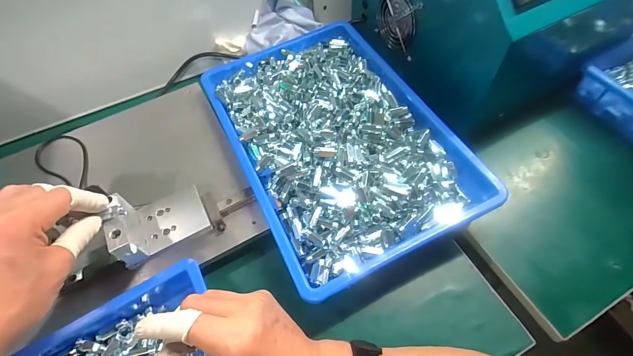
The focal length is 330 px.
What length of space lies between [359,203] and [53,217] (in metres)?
0.279

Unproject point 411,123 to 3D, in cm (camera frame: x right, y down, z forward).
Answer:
(12.1, -7.0, 42.6)

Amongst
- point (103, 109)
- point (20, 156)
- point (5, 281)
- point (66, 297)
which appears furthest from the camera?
point (103, 109)

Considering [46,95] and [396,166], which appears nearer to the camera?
[396,166]

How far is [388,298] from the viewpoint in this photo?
365 mm

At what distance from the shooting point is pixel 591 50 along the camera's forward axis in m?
0.484

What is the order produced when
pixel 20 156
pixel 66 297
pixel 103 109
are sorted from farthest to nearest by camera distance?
1. pixel 103 109
2. pixel 20 156
3. pixel 66 297

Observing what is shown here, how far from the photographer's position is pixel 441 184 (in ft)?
1.288

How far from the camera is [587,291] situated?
1.154ft

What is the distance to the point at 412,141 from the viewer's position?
16.10 inches

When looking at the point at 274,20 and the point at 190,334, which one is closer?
the point at 190,334

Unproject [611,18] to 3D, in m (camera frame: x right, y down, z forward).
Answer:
(0.486, -0.263, 0.548)

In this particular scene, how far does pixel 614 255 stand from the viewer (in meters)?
0.379

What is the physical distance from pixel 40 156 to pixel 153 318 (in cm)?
36.0

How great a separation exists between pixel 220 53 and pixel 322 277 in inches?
15.99

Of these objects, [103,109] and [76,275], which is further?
[103,109]

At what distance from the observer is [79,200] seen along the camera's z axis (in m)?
0.280

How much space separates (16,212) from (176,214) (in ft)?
0.471

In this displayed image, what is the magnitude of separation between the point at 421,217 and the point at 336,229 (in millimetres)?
95

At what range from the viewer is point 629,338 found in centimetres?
61.1

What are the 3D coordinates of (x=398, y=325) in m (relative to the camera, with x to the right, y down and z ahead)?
(0.086, 0.155, 0.349)

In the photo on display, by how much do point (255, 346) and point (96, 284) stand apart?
233mm

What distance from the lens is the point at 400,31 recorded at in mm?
474
